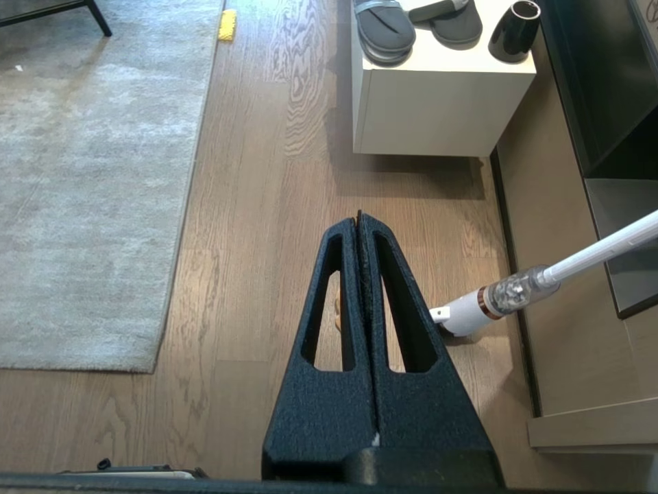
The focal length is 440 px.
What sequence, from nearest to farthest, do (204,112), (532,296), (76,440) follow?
(532,296)
(76,440)
(204,112)

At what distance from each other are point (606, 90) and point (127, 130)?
4.161 ft

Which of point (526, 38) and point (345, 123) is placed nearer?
point (526, 38)

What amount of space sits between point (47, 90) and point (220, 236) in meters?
0.816

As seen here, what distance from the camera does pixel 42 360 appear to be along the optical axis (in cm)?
104.6

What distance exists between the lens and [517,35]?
959 mm

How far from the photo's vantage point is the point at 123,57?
149.5 centimetres

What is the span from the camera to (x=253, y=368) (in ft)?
3.493

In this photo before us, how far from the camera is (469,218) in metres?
1.264

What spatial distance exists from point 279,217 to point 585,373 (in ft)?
2.686

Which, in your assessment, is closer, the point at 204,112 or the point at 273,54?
the point at 204,112

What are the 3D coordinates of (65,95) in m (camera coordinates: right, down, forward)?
(-0.869, -0.499, 1.411)

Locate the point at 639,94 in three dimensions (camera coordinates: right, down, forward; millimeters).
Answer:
(519, -255, 739)

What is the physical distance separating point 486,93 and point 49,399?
125.4 cm

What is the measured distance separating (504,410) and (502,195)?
59.6 centimetres

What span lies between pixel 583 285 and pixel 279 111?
1.006 m

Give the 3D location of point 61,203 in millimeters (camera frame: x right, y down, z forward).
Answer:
(-772, -125, 1235)

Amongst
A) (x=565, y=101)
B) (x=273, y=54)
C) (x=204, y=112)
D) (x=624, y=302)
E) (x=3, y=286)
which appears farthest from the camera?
(x=273, y=54)

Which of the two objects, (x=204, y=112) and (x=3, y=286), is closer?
(x=3, y=286)

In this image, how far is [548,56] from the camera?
3.231ft

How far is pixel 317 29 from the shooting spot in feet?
5.237

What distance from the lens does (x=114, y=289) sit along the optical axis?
113.2 cm

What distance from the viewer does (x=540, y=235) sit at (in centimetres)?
101.5
